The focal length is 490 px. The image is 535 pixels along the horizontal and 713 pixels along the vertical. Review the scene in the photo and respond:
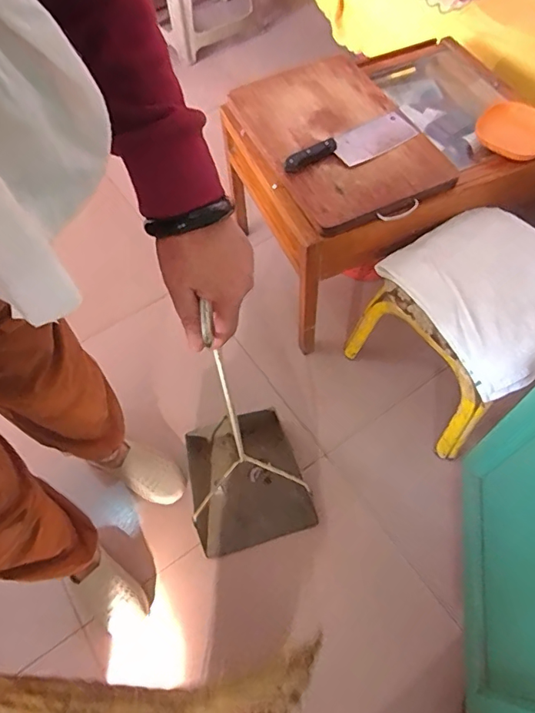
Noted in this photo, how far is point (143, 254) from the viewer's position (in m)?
1.225

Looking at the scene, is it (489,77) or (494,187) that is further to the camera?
(489,77)

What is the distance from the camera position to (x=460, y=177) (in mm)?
918

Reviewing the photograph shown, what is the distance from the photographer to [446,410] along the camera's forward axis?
1.137m

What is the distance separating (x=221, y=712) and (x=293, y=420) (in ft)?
1.911

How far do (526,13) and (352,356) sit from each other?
37.99 inches

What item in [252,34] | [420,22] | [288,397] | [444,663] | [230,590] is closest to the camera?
[444,663]

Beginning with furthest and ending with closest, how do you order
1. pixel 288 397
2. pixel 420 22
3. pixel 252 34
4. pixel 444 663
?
pixel 252 34 > pixel 420 22 > pixel 288 397 > pixel 444 663

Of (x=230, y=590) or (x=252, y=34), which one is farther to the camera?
(x=252, y=34)

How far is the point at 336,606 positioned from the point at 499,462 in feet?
1.379

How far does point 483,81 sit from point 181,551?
1.182 m

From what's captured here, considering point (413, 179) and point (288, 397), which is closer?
point (413, 179)

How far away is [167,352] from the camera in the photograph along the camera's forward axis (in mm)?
1217

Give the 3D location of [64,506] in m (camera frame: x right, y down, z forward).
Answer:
(-0.353, 0.262, 0.860)

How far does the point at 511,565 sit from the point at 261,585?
476 mm

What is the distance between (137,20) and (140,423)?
92.7 centimetres

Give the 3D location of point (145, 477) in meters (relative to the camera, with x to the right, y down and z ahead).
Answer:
(-0.250, 0.249, 1.013)

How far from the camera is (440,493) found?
1.044 m

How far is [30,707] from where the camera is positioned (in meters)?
0.464

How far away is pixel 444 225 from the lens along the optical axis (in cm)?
95.8

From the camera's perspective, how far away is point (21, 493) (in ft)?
2.157

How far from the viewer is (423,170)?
35.79 inches

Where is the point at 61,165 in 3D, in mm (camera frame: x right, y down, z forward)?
(-96, -89, 231)
